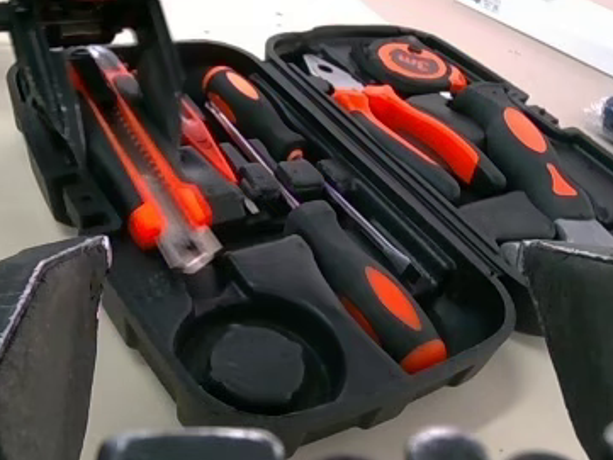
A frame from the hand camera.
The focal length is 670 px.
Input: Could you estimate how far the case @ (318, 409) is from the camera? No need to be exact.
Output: 21 centimetres
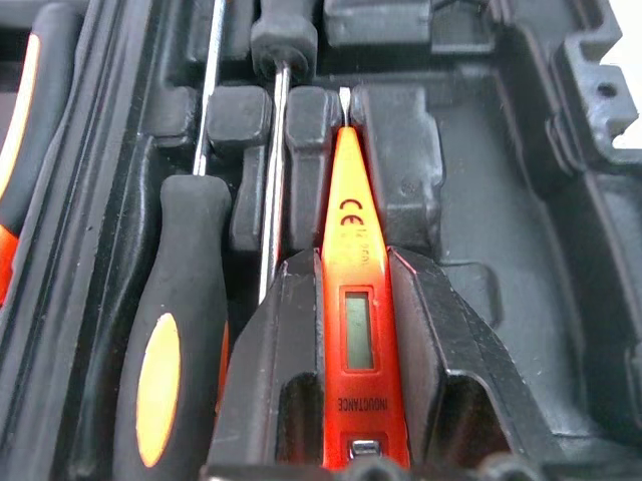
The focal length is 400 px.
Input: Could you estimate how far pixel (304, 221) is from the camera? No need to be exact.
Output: 10 centimetres
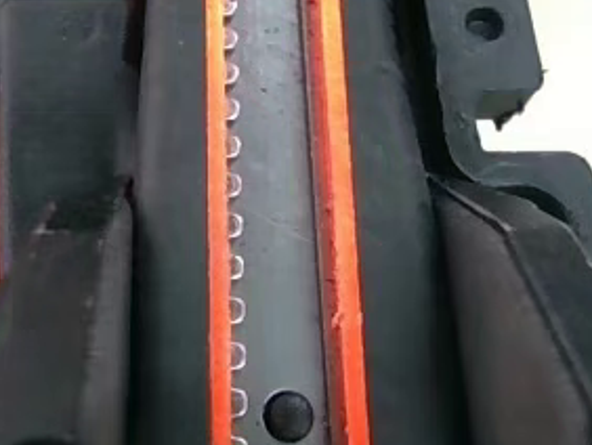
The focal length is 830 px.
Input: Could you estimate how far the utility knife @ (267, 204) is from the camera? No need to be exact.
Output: 9 centimetres
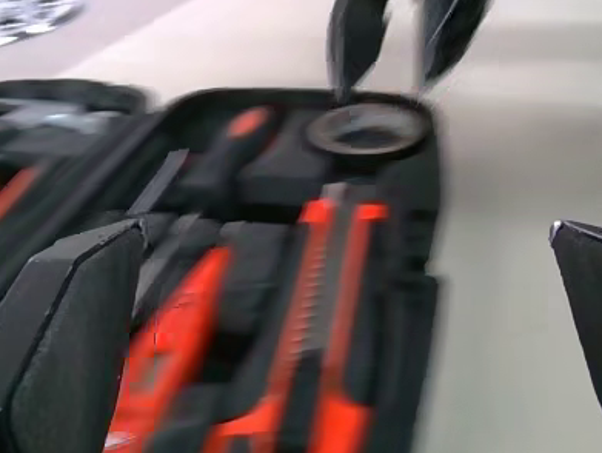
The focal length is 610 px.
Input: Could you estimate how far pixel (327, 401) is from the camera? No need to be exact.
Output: 15 centimetres
